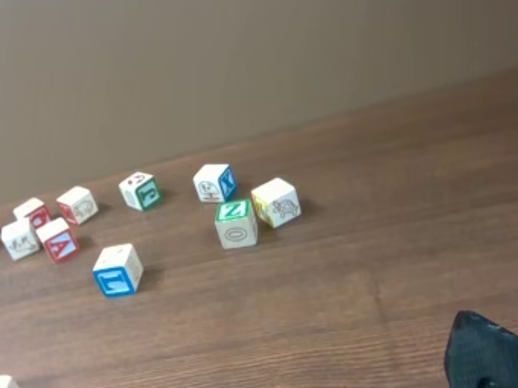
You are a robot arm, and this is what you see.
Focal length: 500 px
1. At what distance from the camera does the blue-lettered cube appear (centimeters)? Round it.
42 centimeters
2. Can you estimate how wide the blue-lettered cube actually is (centimeters)? Round it.
4 centimeters
